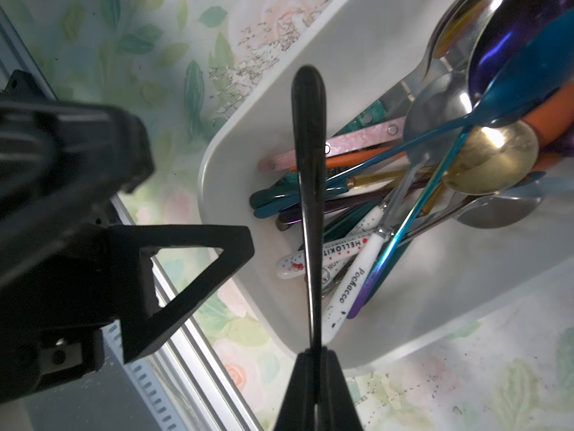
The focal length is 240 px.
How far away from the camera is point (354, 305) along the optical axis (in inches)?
6.26

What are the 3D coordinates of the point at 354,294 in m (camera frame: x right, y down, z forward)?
(0.045, 0.048, 0.153)

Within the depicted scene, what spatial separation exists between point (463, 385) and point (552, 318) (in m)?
0.079

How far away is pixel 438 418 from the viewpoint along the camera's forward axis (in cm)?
18.6

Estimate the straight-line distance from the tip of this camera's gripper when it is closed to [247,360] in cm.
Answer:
18.9

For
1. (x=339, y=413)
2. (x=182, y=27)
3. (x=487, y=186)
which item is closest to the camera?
(x=339, y=413)

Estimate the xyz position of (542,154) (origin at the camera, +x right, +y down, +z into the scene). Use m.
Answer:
(0.145, -0.032, 0.124)

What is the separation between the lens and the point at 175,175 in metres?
0.259

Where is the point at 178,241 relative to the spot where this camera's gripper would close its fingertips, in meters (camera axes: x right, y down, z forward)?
(-0.065, -0.040, 0.037)

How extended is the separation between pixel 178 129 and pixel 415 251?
0.243 meters

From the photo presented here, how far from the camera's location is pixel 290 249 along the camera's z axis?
0.702 feet

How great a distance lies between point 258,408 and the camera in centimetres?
25.4

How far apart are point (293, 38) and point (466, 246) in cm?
20.3

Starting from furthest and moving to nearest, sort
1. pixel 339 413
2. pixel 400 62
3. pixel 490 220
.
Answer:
1. pixel 400 62
2. pixel 490 220
3. pixel 339 413

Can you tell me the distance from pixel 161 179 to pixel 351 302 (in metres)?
0.224

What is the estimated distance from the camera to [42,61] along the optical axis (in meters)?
0.308

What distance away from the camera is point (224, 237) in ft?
0.429

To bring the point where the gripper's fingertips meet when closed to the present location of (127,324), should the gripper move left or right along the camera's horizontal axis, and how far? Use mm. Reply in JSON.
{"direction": "left", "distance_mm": 84}

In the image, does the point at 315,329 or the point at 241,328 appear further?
the point at 241,328

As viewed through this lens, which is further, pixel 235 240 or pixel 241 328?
pixel 241 328

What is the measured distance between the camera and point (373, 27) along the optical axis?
0.145m

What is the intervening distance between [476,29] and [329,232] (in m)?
0.153

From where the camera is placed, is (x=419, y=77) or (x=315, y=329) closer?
(x=315, y=329)

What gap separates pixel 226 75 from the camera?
22.6 centimetres

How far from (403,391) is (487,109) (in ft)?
0.677

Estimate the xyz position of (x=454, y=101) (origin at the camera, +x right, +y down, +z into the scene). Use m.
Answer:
(0.101, -0.064, 0.138)

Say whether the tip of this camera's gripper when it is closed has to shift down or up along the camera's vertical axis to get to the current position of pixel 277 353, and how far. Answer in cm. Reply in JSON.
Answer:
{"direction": "down", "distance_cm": 7.6}
